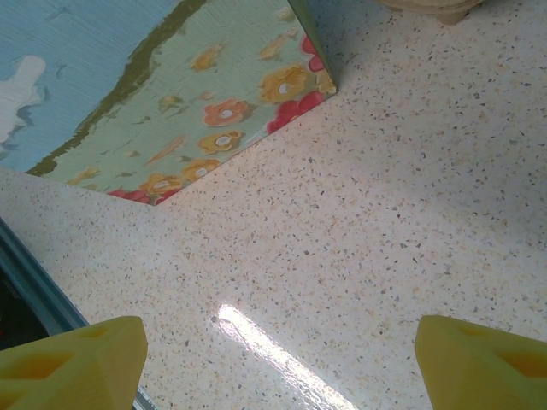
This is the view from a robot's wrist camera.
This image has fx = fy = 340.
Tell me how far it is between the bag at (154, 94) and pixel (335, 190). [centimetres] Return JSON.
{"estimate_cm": 14.4}

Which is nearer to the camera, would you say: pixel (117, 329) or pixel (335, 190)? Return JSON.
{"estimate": "pixel (117, 329)"}

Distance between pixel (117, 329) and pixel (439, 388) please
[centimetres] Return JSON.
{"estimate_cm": 8.0}

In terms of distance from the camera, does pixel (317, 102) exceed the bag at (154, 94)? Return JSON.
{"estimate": true}

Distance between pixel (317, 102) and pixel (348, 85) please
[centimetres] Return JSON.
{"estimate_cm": 2.8}

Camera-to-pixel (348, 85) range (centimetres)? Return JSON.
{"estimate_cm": 26.9}

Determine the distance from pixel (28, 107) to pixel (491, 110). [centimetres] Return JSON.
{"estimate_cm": 28.2}

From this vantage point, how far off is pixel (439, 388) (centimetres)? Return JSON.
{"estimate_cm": 8.1}

